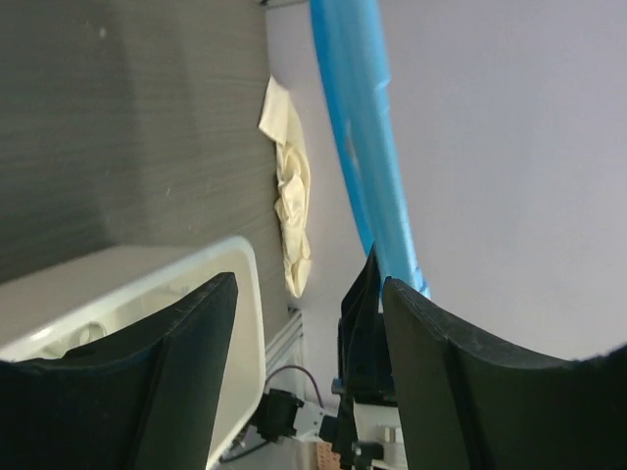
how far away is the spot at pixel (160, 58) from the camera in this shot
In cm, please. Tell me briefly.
Looks like 52.6 centimeters.
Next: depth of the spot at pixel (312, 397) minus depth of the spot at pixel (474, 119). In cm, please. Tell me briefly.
35.6 centimeters behind.
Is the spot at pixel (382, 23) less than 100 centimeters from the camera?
Yep
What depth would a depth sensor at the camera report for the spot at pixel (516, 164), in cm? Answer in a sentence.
The spot at pixel (516, 164) sits about 72.6 centimeters away.
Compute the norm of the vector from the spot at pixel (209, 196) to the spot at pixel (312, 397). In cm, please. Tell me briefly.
roughly 70.4 centimeters
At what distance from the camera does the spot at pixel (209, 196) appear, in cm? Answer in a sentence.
The depth is 64.5 centimeters.
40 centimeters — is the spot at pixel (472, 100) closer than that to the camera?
Nope
